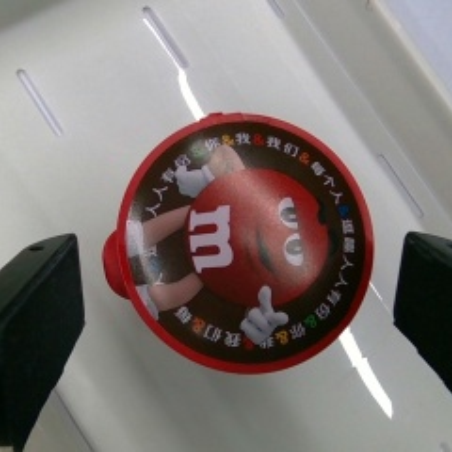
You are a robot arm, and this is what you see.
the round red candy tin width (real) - 6.5 centimetres
